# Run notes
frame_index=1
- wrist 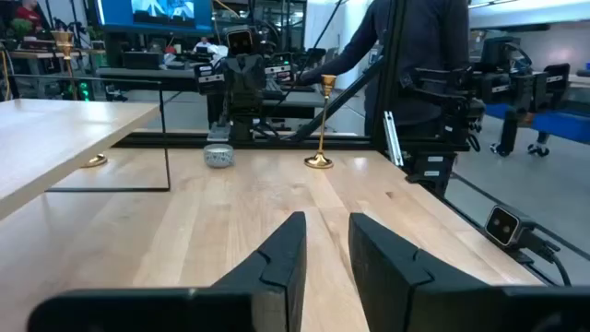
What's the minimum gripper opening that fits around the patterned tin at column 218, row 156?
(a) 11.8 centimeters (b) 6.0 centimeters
b
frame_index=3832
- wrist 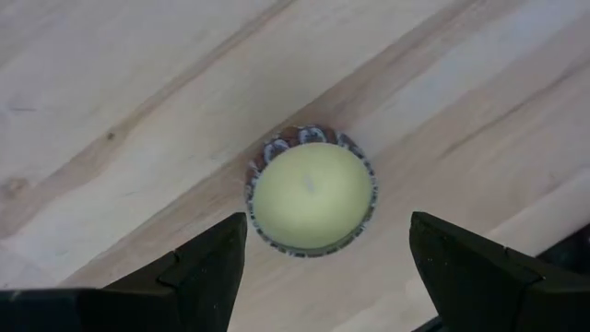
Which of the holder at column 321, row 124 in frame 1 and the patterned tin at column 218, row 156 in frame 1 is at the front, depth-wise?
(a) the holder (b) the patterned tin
b
